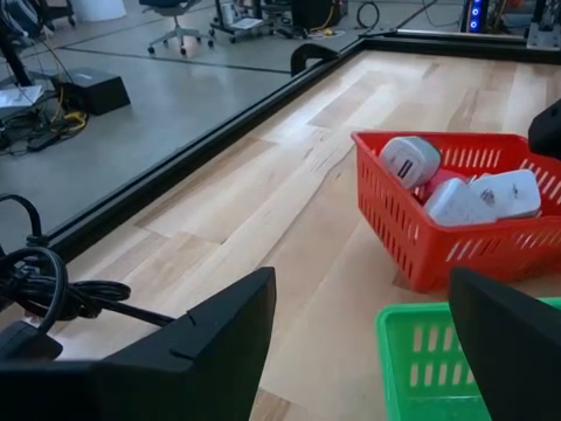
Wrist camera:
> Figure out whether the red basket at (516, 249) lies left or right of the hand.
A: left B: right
B
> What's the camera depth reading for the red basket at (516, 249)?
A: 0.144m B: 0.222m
B
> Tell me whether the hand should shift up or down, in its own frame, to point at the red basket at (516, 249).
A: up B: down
B
